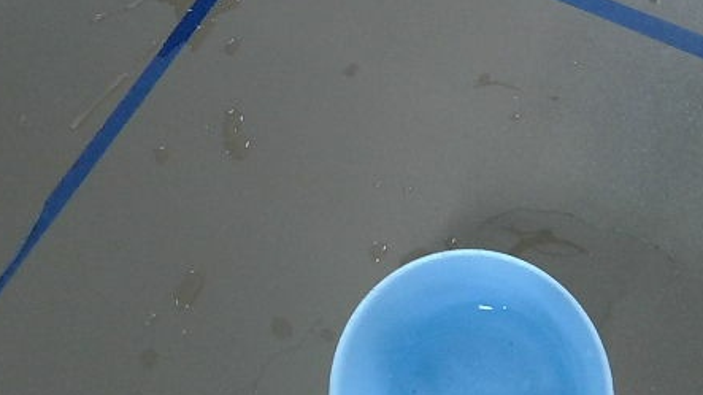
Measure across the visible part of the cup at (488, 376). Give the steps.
Actual span ≈ 7.9 cm
Endpoints: (330, 376), (610, 376)
Span in the image = 610 - 330 = 280 px
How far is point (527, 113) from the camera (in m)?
0.305
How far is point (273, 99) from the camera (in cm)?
32.3
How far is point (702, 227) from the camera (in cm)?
27.7
